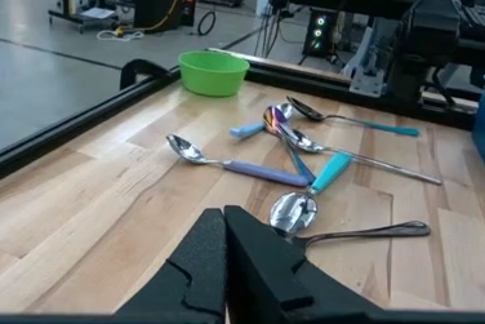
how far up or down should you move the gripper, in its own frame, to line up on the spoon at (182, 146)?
Down by 10.8 cm.
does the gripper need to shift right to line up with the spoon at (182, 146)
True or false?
False.
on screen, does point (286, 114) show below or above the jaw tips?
Above.
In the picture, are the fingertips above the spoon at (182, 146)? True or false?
False.
